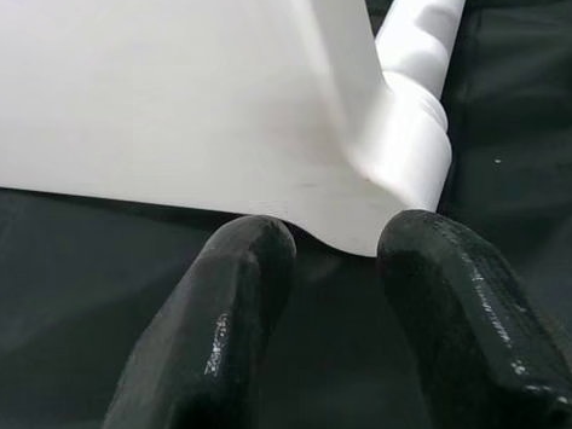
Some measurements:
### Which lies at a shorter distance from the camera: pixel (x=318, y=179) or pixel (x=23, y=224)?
Out of pixel (x=318, y=179) and pixel (x=23, y=224), closest to the camera is pixel (x=318, y=179).

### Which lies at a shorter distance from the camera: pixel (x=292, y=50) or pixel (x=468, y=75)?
Out of pixel (x=292, y=50) and pixel (x=468, y=75), closest to the camera is pixel (x=292, y=50).

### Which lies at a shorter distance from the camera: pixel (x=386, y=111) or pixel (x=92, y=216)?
Out of pixel (x=386, y=111) and pixel (x=92, y=216), closest to the camera is pixel (x=386, y=111).

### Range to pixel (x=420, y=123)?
Pixel (x=420, y=123) has a depth from the camera of 16.1 cm.

